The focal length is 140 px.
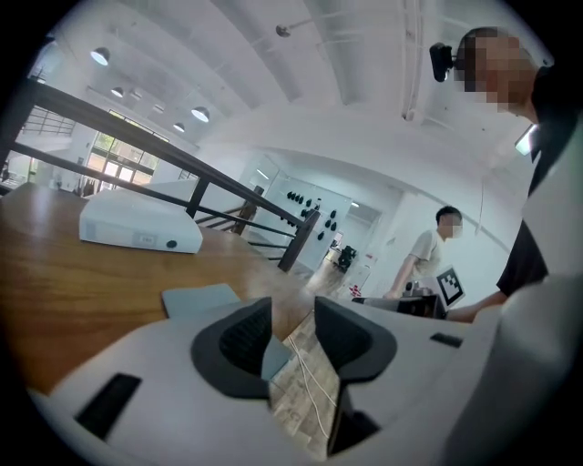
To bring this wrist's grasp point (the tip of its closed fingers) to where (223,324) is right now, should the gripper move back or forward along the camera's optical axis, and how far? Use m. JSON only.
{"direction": "back", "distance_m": 0.043}

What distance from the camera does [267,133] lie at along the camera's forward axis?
281.7cm

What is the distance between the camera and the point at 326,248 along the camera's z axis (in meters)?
3.717

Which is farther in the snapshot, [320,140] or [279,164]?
[279,164]

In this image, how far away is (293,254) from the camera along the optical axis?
200.3 cm

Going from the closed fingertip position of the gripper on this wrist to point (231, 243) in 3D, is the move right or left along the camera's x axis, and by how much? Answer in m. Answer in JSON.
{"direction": "left", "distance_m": 0.296}

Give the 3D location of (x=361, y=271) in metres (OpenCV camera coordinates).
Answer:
(1.331, 0.791, 2.406)

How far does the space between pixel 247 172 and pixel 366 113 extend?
9.989 ft

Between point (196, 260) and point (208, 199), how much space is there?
2101 mm

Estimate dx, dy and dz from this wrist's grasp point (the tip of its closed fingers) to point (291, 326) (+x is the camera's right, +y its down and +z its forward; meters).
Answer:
(-0.010, 0.182, 0.186)

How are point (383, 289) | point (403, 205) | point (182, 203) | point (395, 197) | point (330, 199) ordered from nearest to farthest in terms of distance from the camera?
point (182, 203)
point (383, 289)
point (403, 205)
point (395, 197)
point (330, 199)

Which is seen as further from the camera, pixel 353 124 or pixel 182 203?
pixel 353 124

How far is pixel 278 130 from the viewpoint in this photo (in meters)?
2.673

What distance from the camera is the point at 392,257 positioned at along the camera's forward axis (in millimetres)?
1507

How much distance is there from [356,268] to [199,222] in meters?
2.952

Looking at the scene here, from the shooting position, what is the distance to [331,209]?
384.0 centimetres

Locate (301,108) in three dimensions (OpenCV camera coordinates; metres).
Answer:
(0.233, -2.814, 2.528)

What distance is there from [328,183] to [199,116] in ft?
12.869

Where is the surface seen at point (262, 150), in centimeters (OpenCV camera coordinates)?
(-71.8, -198.7, 306.9)

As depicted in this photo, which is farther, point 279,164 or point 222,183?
point 279,164

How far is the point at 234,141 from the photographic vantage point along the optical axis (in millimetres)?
3366

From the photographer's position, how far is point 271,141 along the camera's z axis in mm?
2690

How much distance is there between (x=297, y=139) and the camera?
2.386 metres

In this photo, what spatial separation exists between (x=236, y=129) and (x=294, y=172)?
2.334m

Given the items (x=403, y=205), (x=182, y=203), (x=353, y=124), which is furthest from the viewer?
(x=403, y=205)

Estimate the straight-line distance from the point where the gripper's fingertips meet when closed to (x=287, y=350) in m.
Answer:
0.227

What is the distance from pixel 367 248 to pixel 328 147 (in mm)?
2047
